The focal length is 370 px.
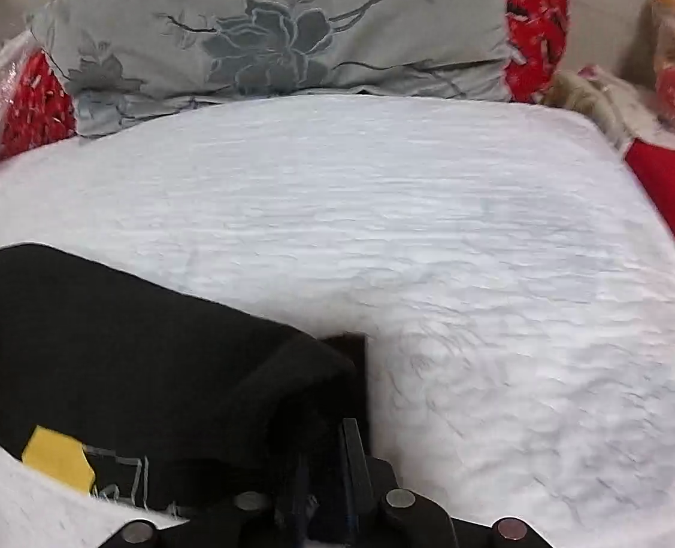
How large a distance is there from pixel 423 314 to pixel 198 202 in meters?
0.19

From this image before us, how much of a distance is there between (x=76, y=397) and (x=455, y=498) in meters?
0.20

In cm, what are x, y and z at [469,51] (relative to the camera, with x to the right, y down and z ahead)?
(15.3, -26.4, 35.3)

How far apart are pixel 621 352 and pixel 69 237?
0.43 metres

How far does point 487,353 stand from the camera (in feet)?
0.58

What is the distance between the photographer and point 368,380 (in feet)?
0.57

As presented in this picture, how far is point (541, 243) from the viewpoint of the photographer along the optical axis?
0.22 metres

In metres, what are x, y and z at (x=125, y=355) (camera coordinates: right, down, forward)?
(-0.115, 0.041, 0.173)

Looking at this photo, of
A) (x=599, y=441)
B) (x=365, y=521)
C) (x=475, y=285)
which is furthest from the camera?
(x=475, y=285)

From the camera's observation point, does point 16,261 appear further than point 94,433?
Yes

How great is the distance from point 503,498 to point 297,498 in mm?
108

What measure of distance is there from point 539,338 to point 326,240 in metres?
0.14

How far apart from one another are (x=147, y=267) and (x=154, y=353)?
87 millimetres

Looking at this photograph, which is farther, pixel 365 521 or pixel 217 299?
pixel 217 299

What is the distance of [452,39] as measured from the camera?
34.1cm

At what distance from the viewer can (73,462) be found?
14.3 cm

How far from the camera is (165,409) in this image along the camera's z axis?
0.511 ft

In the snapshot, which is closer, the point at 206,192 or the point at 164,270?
the point at 164,270

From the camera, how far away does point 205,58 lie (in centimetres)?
39.0

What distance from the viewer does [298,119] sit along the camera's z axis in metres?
0.36

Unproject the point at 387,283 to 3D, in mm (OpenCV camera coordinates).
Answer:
(29, 5, 210)

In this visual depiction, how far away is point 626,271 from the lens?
8.02 inches

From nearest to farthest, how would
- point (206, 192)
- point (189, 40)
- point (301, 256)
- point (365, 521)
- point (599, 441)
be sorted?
point (365, 521), point (599, 441), point (301, 256), point (206, 192), point (189, 40)
